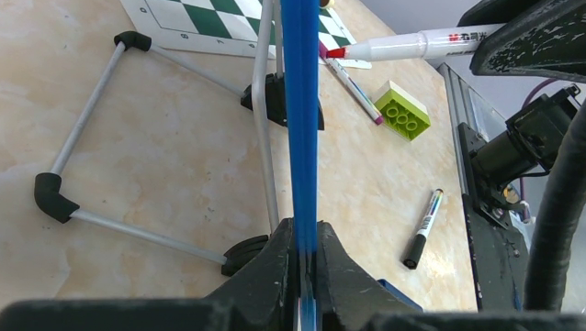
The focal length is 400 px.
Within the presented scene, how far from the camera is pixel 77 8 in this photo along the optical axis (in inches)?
10.92

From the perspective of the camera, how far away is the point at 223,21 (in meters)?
0.379

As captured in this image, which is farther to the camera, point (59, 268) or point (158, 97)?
point (158, 97)

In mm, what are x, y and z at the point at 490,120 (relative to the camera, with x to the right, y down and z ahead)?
(383, -87, 760)

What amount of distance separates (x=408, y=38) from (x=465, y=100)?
0.659 meters

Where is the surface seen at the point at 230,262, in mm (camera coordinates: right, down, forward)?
(-35, 55, 222)

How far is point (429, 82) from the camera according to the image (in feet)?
2.193

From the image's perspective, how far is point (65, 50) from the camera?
0.251m

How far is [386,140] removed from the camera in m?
0.444

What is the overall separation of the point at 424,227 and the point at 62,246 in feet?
0.970

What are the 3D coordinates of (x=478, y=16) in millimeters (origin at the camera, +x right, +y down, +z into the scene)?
(67, -54, 142)

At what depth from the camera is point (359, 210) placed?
1.115 feet

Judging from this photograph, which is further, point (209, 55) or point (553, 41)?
point (209, 55)

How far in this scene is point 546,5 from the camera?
130 mm

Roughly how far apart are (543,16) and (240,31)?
300 mm

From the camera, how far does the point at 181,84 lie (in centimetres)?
29.7

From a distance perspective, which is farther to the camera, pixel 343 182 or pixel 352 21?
pixel 352 21

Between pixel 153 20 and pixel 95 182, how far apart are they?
16.3cm

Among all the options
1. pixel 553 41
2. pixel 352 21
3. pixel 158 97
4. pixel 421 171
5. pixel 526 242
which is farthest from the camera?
pixel 352 21

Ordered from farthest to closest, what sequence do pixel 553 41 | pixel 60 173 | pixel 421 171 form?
pixel 421 171 → pixel 60 173 → pixel 553 41

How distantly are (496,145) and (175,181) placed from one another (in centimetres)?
44.2

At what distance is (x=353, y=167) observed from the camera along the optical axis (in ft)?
1.225
